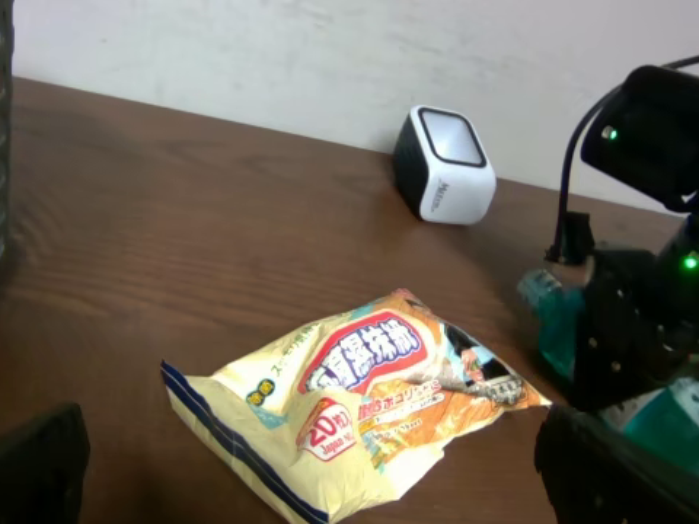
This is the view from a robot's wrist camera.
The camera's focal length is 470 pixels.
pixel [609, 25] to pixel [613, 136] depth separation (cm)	29.2
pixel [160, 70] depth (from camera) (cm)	52.5
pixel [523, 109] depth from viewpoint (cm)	64.0
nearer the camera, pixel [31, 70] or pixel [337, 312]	pixel [337, 312]
